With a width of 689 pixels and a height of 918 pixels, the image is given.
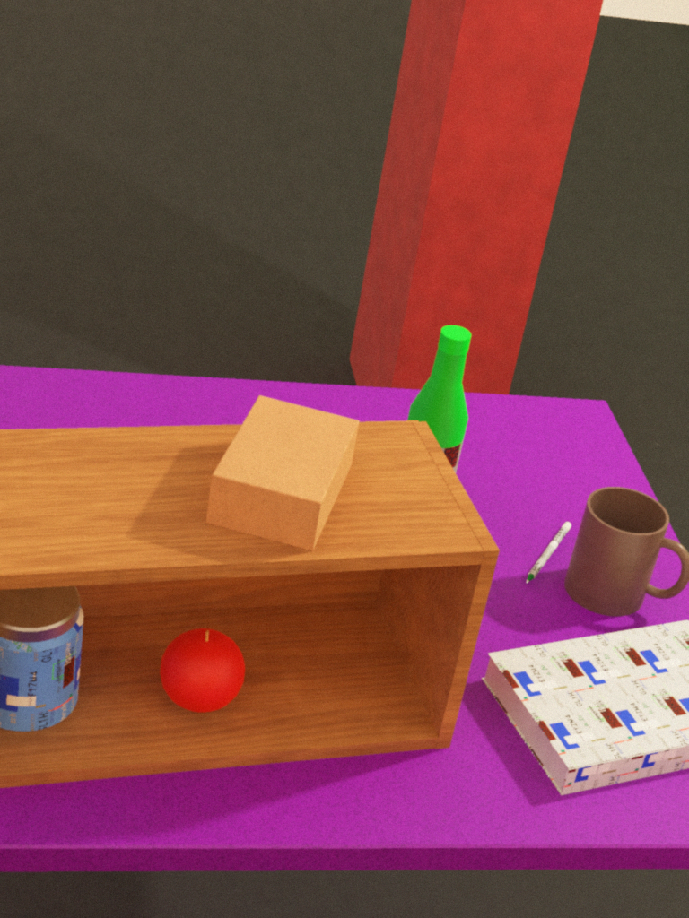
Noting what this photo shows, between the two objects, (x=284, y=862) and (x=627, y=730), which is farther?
(x=627, y=730)

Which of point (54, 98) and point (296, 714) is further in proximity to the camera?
point (54, 98)

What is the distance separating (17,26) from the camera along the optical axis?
480.7 cm

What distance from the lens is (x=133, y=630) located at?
55.39 inches

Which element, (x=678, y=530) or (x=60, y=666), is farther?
(x=678, y=530)

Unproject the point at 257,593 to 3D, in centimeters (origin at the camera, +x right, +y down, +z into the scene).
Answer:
(-8.2, 12.6, 145.2)

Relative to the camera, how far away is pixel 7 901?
2012mm

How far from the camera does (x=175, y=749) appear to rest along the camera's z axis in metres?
1.289

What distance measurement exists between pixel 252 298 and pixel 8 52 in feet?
5.208

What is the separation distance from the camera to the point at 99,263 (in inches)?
139.97

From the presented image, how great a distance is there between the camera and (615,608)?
154.9 cm

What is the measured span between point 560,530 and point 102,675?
550mm

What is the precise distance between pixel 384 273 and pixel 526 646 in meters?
1.644

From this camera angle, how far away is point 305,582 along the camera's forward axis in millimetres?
1461

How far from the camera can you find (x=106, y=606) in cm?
141.2

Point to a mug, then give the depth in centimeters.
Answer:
(618, 556), 151.5 centimeters

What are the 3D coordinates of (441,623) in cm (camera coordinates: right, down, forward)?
(8.4, 14.2, 133.3)

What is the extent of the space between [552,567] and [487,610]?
0.114 metres

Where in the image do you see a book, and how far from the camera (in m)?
(599,704), 1.390 m
